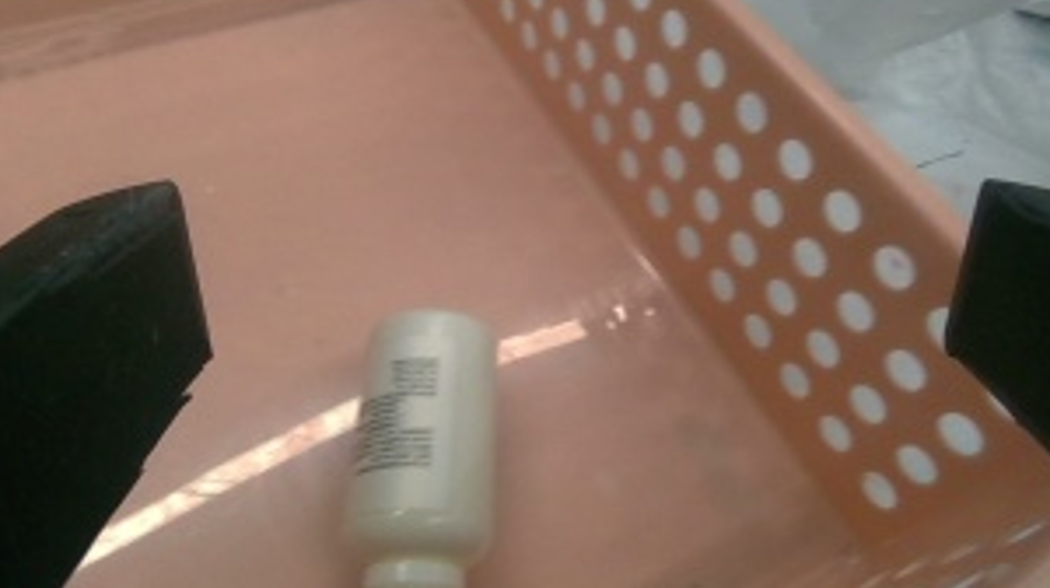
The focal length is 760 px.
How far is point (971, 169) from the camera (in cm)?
26.0
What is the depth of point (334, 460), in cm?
18.2
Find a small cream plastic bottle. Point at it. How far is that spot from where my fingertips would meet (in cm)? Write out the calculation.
Where the fingertips would meet: pixel (573, 223), depth ≈ 10.8 cm
Small cream plastic bottle: pixel (421, 460), depth ≈ 15.2 cm
Forward = object depth − fingertip depth = 15.2 − 10.8 = 4.4 cm
Right of the fingertips ≈ -2.8 cm
Down from the fingertips ≈ 4.5 cm
Distance = √(forward² + right² + down²) = √(4.4² + (-2.8)² + 4.5²) = 6.9 cm
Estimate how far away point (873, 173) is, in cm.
14.3
